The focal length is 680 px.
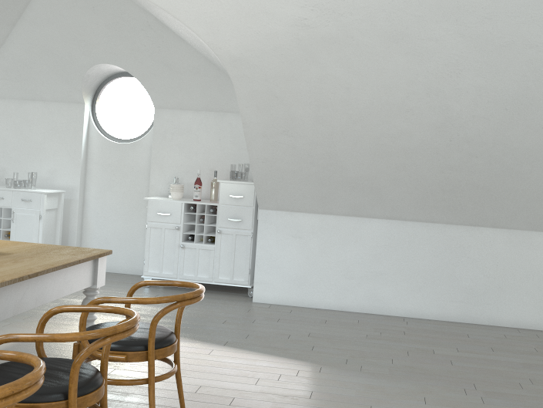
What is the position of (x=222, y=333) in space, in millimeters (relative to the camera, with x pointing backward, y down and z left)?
(-5423, 1016, 386)

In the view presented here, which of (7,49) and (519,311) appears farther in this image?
(7,49)

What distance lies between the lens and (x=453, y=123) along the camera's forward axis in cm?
518

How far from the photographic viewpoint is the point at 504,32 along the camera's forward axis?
4.37 metres

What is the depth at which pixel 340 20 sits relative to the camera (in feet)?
14.8

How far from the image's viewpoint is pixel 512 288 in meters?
6.28

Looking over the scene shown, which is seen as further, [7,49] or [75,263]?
[7,49]

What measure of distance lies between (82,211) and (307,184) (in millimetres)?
2993

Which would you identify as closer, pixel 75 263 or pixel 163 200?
pixel 75 263

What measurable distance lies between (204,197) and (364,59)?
10.5 feet

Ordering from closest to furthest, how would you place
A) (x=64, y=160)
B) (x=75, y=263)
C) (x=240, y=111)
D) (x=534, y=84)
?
(x=75, y=263) → (x=534, y=84) → (x=240, y=111) → (x=64, y=160)

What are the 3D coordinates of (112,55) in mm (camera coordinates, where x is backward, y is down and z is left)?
(-7035, -1520, 1628)

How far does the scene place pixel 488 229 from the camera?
6292 millimetres

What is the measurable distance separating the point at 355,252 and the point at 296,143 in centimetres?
141

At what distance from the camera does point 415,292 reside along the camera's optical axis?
21.1 ft

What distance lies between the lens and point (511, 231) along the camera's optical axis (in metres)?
6.26

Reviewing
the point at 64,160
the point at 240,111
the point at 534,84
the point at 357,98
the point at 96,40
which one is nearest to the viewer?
the point at 534,84

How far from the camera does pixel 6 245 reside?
389 centimetres

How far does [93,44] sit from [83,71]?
16.7 inches

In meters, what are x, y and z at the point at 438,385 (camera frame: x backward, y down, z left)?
(-4.44, 1.18, -1.09)

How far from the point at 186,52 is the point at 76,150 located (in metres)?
1.84

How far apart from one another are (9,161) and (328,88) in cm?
439

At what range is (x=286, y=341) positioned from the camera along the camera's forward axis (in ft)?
17.4
